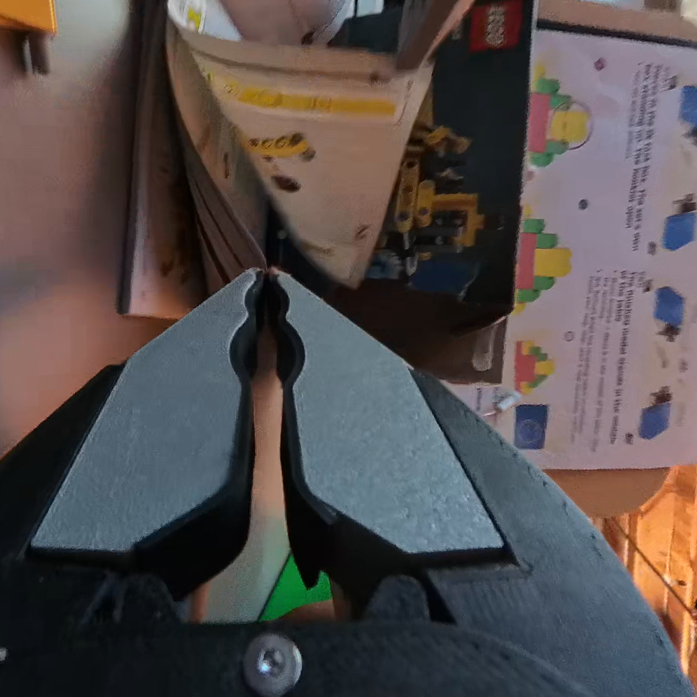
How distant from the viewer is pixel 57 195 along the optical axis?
0.360 ft

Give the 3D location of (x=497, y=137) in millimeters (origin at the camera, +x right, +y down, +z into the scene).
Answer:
(63, -95, 229)

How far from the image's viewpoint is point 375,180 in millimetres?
183

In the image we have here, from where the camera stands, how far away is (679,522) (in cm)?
543.6

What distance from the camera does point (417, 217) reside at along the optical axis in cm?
24.0

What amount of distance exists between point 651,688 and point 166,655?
0.050 m

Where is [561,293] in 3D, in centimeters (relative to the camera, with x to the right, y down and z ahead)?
(13.5, -3.9, 35.5)

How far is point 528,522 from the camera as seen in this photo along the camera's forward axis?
7.5 centimetres

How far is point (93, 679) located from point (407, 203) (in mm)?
224

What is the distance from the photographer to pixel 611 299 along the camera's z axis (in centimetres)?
36.7

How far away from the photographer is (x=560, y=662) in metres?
0.060

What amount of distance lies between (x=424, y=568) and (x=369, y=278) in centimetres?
18.4

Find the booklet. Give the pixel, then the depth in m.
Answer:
(317, 177), 0.178 m

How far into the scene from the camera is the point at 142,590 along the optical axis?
5.7 cm
